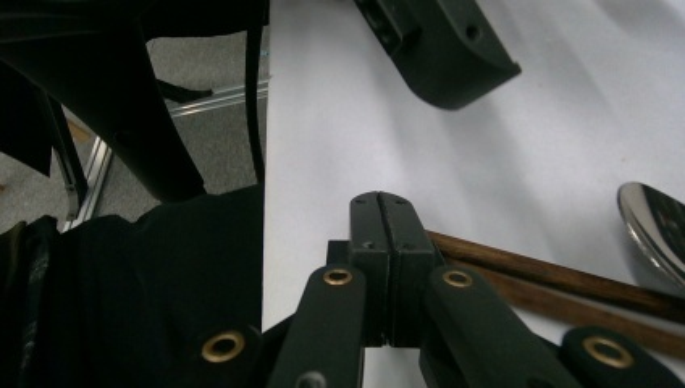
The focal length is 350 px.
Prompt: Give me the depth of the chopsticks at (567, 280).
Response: The chopsticks at (567, 280) has a depth from the camera of 0.086 meters.

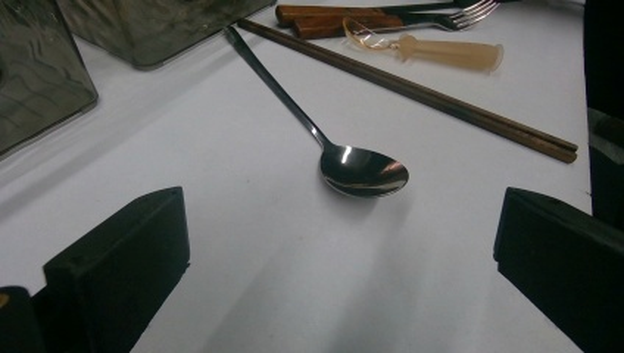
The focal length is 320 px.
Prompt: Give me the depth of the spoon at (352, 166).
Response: The spoon at (352, 166) has a depth from the camera of 0.160 meters.

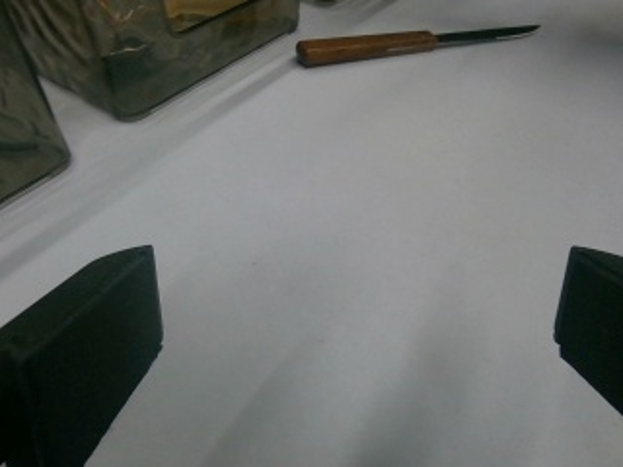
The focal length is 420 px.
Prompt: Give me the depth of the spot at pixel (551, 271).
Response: The spot at pixel (551, 271) has a depth from the camera of 0.171 meters.

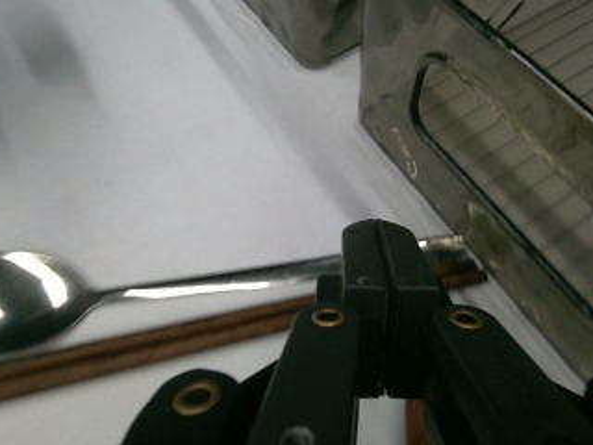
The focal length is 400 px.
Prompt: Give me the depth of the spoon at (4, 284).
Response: The spoon at (4, 284) has a depth from the camera of 0.145 meters.

